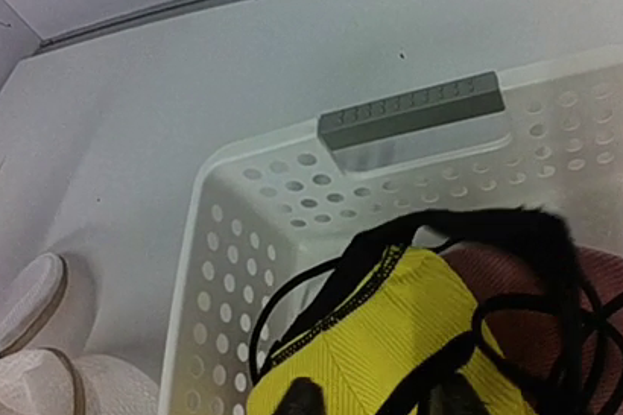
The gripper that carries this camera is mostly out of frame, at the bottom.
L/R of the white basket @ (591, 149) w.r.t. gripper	right
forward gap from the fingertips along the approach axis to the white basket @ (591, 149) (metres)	0.137
